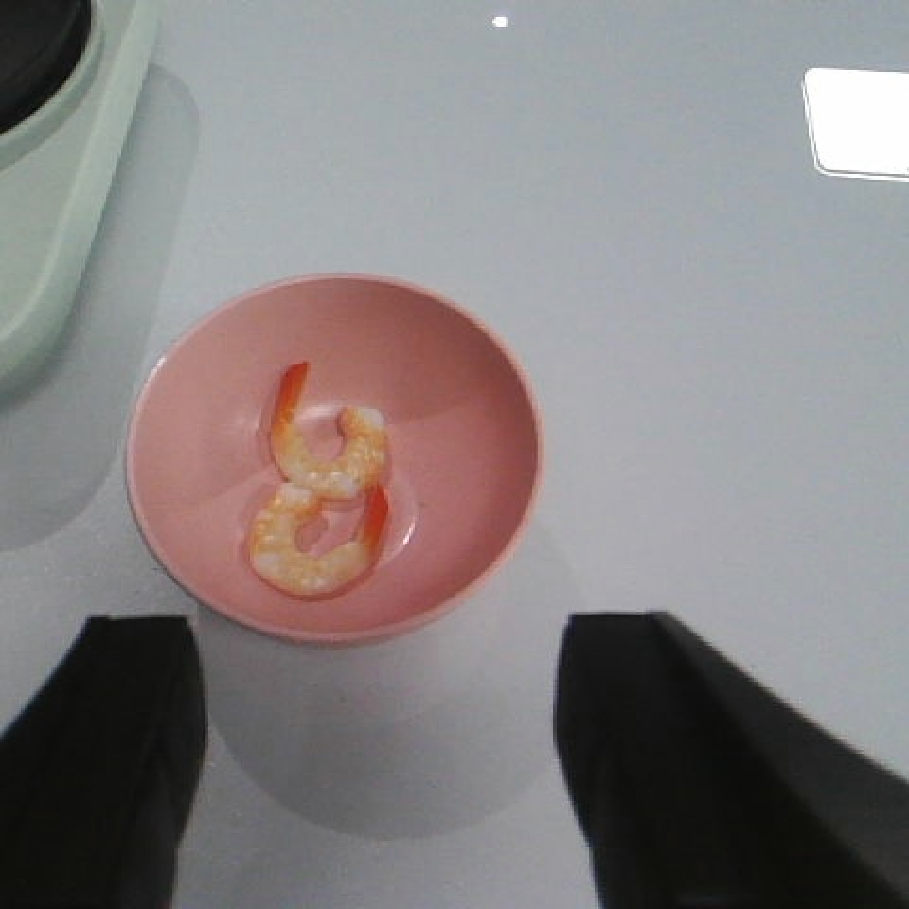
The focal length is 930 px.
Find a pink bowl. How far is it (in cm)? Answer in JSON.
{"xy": [387, 345], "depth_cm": 34.9}
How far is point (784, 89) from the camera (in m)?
0.467
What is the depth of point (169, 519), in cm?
30.5
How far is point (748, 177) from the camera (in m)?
0.438
